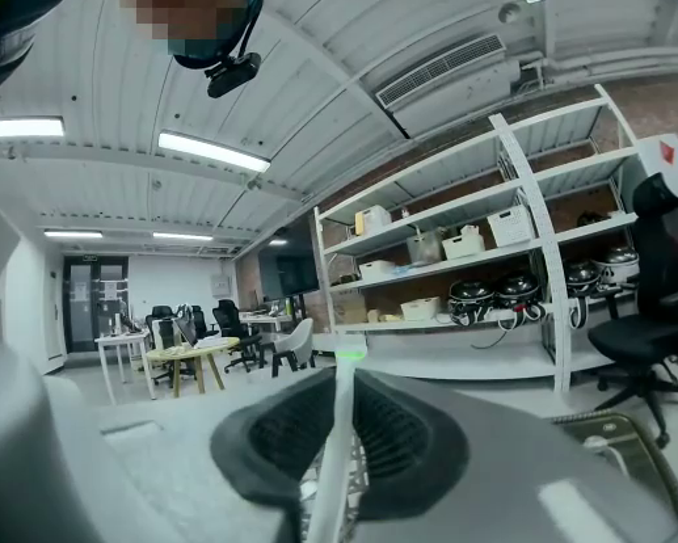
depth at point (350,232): 8.8 ft.
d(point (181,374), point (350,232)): 11.1 ft.
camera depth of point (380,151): 7.5 ft.
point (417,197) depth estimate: 6.8 ft.
